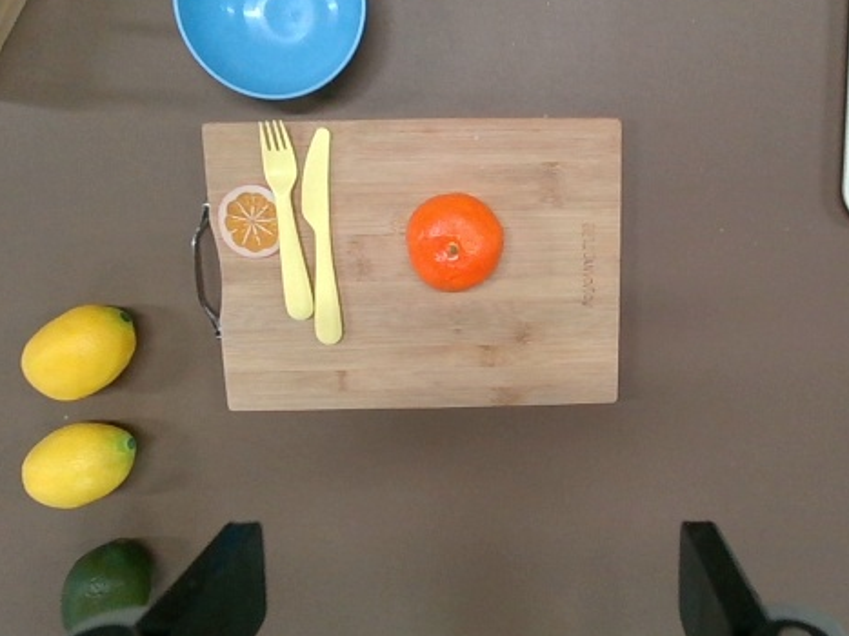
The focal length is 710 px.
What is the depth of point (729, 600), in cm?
11.7
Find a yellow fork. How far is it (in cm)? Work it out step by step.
Pixel: (280, 168)
Endpoints: (273, 120), (304, 319)
Span in the image = sqrt((304 - 273)^2 + (319 - 120)^2) = 201 px
Physical span: about 16.0 cm
Depth = focal length * physical span / span in the image = 710 * 16.0 / 201 = 56.5 cm
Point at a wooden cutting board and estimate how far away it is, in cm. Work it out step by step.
Pixel: (526, 337)
Endpoints: (221, 267), (619, 258)
Span in the image = sqrt((619 - 221)^2 + (267 - 258)^2) = 398 px
Physical span: about 32.3 cm
Depth = focal length * physical span / span in the image = 710 * 32.3 / 398 = 57.6 cm
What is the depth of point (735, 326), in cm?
60.8
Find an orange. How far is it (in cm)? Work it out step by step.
Pixel: (453, 231)
Endpoints: (455, 193), (455, 289)
Span in the image = 289 - 193 = 96 px
Physical span: about 7.2 cm
Depth = focal length * physical span / span in the image = 710 * 7.2 / 96 = 53.2 cm
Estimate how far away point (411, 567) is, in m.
0.634
